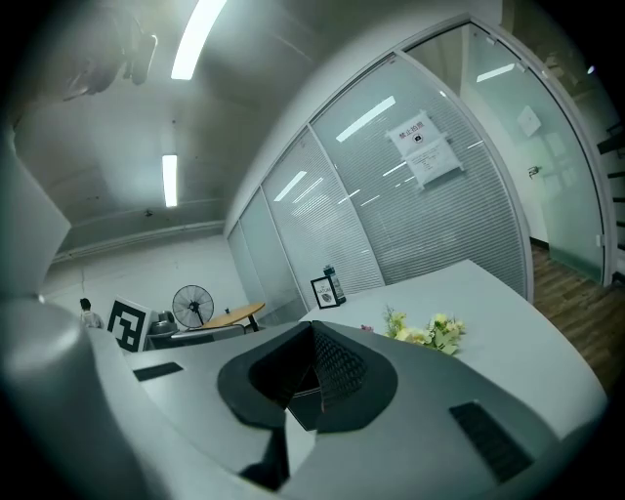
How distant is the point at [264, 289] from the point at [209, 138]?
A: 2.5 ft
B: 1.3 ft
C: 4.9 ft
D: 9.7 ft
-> D
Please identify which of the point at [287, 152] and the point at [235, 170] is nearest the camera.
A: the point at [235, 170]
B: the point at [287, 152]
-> B
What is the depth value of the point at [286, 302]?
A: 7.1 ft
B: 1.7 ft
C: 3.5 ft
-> A
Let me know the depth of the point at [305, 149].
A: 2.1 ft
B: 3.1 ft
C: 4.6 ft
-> C
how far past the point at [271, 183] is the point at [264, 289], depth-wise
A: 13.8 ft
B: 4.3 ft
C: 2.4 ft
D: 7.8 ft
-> C
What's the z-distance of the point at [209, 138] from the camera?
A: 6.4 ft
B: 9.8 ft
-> A
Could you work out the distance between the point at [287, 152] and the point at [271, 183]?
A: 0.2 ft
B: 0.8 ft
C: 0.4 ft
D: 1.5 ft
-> D
